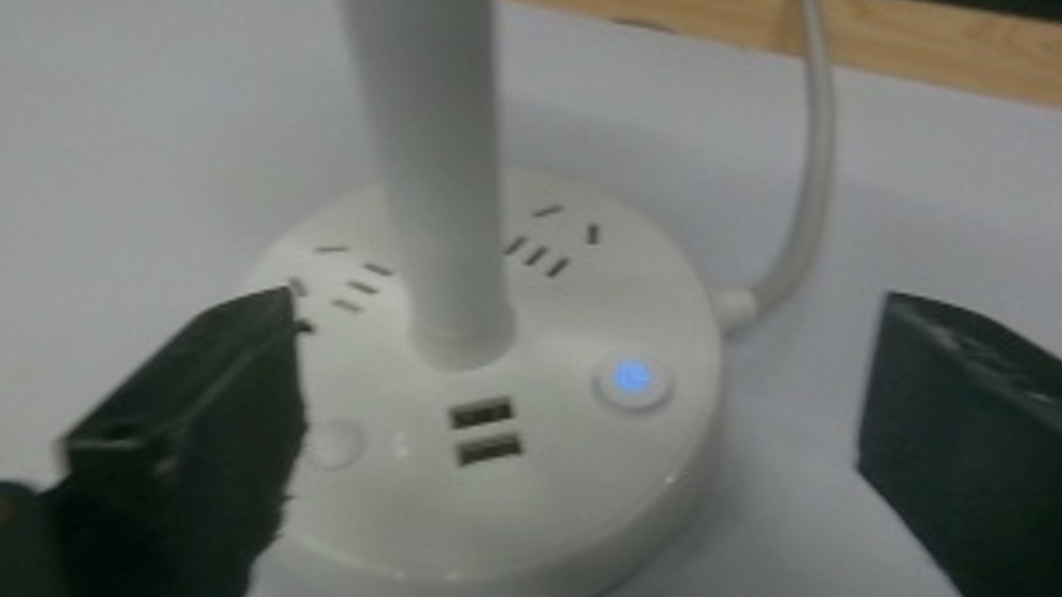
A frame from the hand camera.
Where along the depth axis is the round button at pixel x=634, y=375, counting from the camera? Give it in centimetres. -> 16.3 cm or so.
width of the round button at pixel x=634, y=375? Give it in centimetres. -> 1.6 cm
